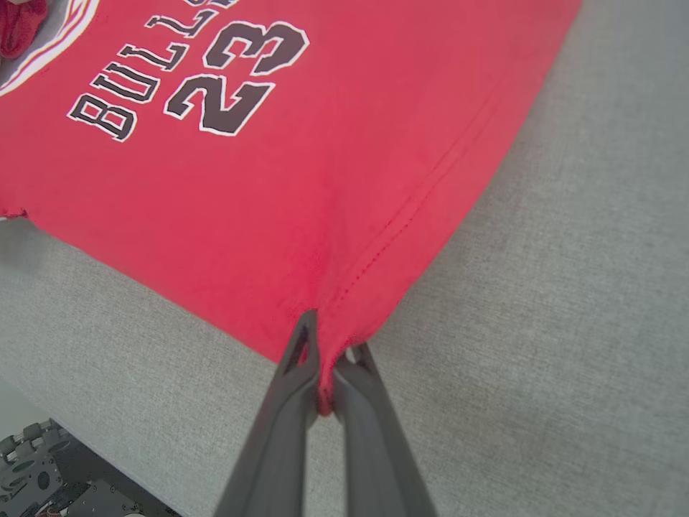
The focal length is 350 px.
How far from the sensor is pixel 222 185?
0.21 meters

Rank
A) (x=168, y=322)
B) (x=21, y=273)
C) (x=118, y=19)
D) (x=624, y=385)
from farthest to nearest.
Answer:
(x=118, y=19) → (x=21, y=273) → (x=168, y=322) → (x=624, y=385)

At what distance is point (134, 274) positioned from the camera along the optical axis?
200mm

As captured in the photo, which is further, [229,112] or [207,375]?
[229,112]

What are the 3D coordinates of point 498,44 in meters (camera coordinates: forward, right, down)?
(0.196, 0.080, -0.111)

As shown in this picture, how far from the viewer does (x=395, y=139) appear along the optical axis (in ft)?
0.61

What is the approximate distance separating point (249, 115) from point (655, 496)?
10.79 inches

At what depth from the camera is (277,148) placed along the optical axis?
212 mm

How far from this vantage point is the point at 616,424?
0.482ft

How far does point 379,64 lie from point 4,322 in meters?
0.32

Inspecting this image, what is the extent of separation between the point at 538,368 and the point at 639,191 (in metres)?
0.09

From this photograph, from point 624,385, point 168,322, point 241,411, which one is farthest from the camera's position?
point 168,322

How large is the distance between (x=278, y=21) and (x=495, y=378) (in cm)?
25.3

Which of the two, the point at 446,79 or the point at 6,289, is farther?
the point at 6,289

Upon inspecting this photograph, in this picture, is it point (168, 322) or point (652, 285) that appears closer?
point (652, 285)

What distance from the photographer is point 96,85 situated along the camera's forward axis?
25.5 centimetres

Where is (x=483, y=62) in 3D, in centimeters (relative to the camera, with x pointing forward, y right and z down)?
(19.2, 7.1, -10.0)

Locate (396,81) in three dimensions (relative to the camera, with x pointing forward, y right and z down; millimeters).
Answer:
(202, 28, -96)

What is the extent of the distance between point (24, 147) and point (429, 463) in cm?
31.9

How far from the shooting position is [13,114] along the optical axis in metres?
0.25

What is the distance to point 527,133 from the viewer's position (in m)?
0.19

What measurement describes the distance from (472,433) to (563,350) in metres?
0.05

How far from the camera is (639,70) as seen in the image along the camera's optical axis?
0.623 feet
